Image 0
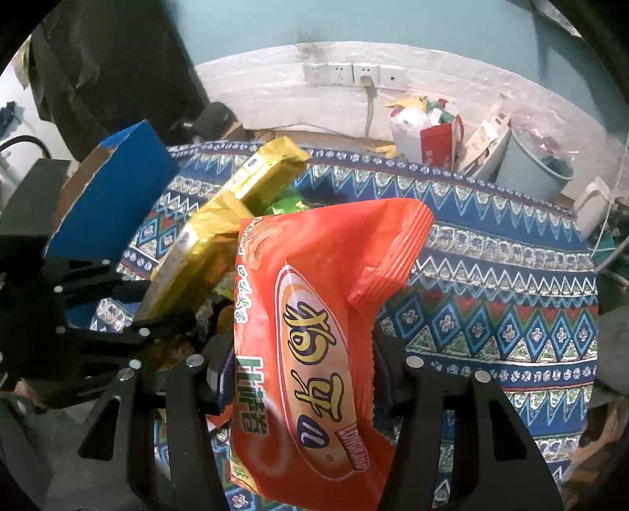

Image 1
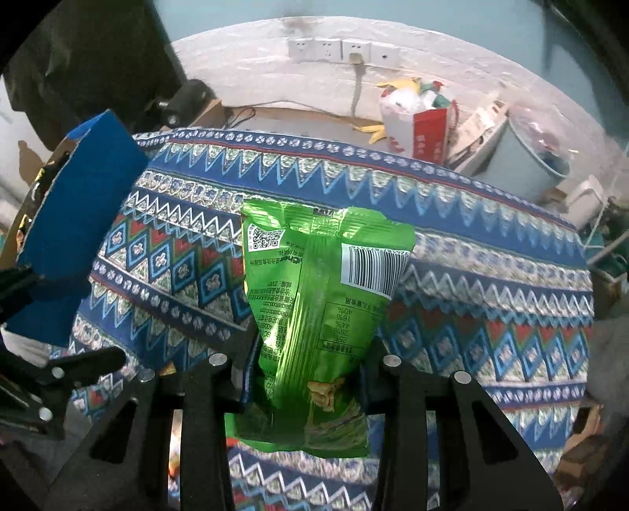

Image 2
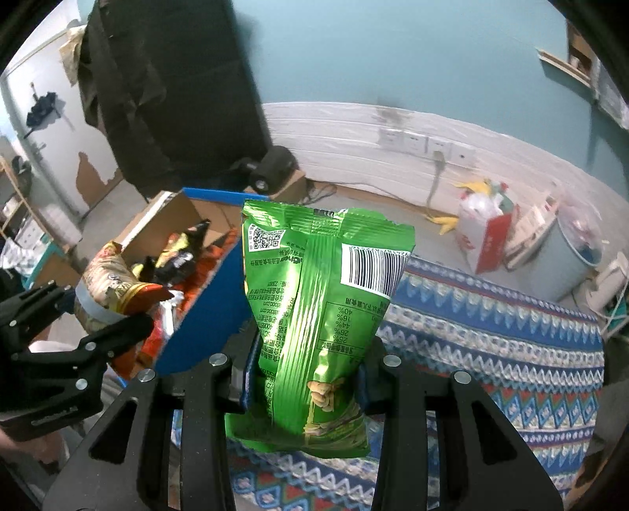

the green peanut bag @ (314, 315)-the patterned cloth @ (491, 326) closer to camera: green peanut bag
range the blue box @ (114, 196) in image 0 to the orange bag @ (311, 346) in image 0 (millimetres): 338
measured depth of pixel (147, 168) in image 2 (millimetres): 702
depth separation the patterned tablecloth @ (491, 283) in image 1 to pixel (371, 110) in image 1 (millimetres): 518
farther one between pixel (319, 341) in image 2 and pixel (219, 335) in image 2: pixel (219, 335) in image 2
